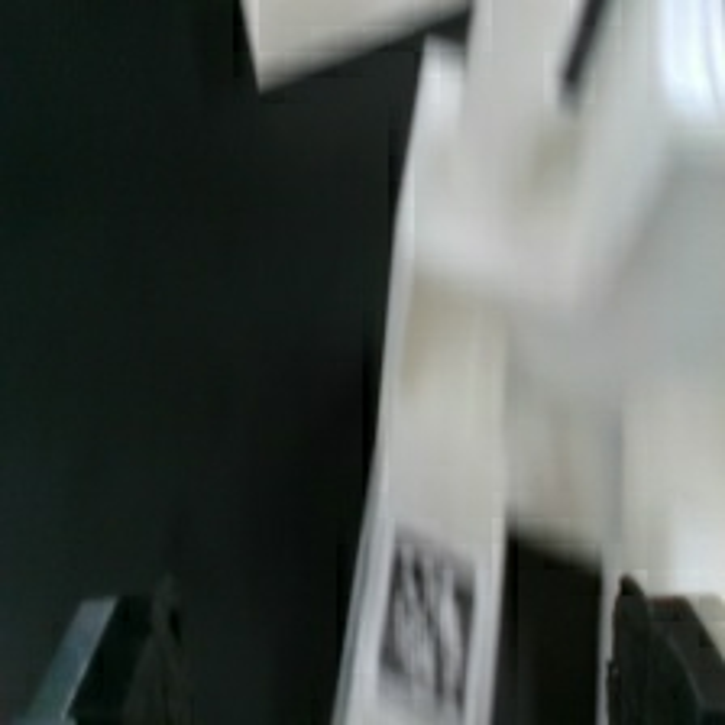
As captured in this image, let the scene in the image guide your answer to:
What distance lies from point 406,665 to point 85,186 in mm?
143

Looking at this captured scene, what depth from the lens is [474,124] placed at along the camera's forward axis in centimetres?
19.3

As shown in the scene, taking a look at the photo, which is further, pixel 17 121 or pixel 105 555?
pixel 17 121

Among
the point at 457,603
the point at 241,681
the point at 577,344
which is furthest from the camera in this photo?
the point at 577,344

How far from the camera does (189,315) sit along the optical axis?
6.57 inches

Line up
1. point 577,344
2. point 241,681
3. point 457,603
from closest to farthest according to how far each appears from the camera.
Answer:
point 457,603
point 241,681
point 577,344

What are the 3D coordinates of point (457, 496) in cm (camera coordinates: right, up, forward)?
(2.2, -1.9, 12.6)

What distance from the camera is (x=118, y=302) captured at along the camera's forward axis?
16.7cm

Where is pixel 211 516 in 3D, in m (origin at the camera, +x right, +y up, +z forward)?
(-0.046, -0.027, 0.152)

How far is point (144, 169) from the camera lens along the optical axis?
0.181 m

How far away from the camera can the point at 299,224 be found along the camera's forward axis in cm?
17.7

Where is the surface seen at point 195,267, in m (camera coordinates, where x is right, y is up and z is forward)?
(-0.057, 0.017, 0.171)

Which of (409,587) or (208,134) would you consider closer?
(409,587)

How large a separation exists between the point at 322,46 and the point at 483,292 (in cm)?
8.4

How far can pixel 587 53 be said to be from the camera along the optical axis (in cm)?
20.3

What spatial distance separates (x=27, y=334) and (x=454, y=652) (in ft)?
0.466

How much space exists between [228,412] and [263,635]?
4.0 centimetres

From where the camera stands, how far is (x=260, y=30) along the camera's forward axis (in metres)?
0.200

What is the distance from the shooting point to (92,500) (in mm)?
152

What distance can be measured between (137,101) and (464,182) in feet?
0.396

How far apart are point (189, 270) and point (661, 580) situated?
157mm

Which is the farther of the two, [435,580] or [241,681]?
[241,681]

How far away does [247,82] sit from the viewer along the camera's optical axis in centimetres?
19.3
